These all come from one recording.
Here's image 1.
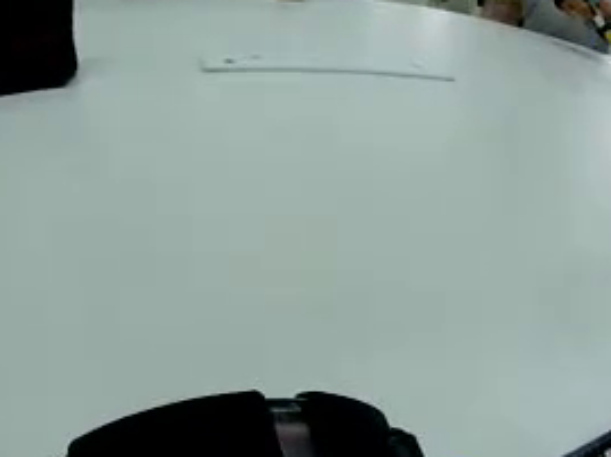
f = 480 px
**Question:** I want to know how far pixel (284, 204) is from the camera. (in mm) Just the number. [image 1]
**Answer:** 283

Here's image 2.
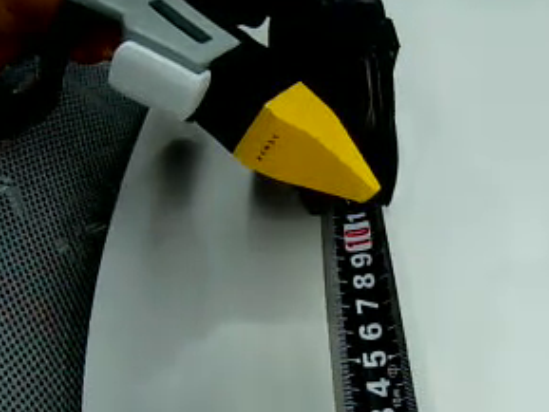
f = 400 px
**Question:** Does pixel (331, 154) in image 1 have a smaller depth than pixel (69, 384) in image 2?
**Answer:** No.

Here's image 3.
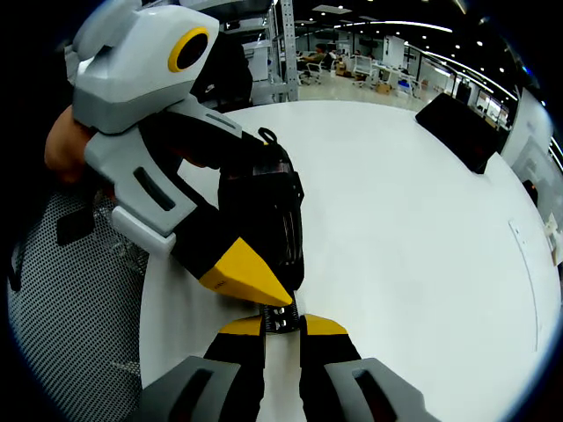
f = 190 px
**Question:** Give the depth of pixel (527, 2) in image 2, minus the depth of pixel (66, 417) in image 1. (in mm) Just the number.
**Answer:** 104

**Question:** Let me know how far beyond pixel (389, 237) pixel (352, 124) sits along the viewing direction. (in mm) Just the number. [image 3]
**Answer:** 138

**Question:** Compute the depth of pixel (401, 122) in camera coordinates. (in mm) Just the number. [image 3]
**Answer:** 319

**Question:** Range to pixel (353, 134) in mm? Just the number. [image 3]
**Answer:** 273

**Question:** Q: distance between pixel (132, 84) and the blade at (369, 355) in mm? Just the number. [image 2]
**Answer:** 119

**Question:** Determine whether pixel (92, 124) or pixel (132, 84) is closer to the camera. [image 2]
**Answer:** pixel (132, 84)

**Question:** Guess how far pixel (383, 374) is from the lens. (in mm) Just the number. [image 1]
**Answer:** 191

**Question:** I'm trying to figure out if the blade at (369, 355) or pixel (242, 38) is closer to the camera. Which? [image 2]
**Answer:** blade at (369, 355)

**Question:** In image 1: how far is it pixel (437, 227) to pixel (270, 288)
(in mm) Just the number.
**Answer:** 120

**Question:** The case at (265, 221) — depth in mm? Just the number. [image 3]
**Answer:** 97

